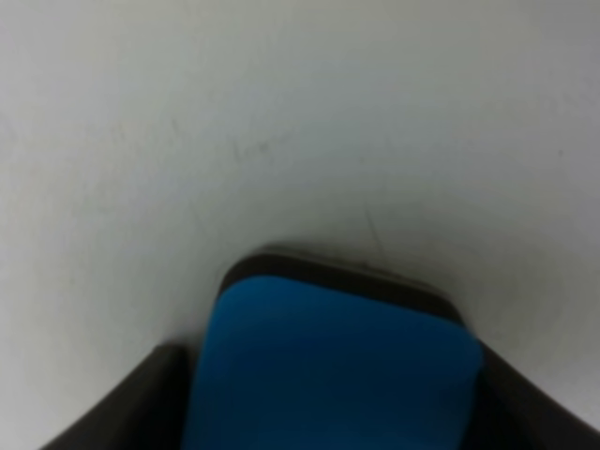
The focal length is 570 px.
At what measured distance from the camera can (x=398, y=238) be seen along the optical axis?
116mm

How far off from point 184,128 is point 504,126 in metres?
0.06

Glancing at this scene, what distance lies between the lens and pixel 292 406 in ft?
0.34

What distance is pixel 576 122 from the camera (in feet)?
0.36

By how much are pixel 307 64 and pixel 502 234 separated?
0.170 ft

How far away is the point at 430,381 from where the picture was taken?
0.10m

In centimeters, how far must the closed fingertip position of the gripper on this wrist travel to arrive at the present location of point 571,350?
5.6

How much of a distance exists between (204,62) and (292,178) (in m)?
0.03

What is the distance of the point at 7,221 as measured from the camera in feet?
0.36

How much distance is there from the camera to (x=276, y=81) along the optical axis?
106mm

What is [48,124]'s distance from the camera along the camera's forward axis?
106 mm

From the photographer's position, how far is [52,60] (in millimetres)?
103

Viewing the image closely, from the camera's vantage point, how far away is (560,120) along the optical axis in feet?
0.36

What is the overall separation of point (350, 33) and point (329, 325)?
53 mm

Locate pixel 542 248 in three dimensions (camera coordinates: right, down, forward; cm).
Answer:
(4.9, 0.4, 11.7)

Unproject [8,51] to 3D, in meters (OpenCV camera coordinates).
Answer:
(-0.052, -0.031, 0.102)

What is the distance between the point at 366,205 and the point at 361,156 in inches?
0.39

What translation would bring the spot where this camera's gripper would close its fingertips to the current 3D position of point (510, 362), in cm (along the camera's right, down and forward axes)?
(4.3, -0.1, 0.4)

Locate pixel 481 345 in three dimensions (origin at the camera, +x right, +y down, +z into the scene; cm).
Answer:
(3.5, 2.3, 11.1)

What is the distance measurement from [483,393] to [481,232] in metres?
0.03

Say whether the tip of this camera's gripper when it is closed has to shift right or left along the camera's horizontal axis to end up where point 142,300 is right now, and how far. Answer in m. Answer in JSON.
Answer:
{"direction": "left", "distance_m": 0.035}
